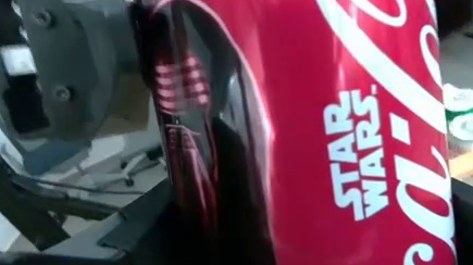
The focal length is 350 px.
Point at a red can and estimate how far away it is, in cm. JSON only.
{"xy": [290, 40], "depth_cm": 6.0}
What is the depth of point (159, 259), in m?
0.071
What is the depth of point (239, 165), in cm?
6.6
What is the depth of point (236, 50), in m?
0.063
